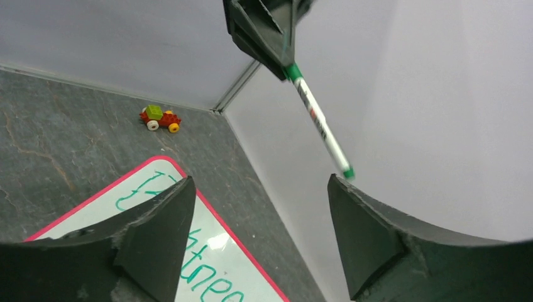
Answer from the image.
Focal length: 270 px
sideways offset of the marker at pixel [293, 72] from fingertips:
Right by 3 cm
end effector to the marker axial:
13 cm
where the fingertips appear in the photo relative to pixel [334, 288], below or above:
Above
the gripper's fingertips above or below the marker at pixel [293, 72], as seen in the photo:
Below
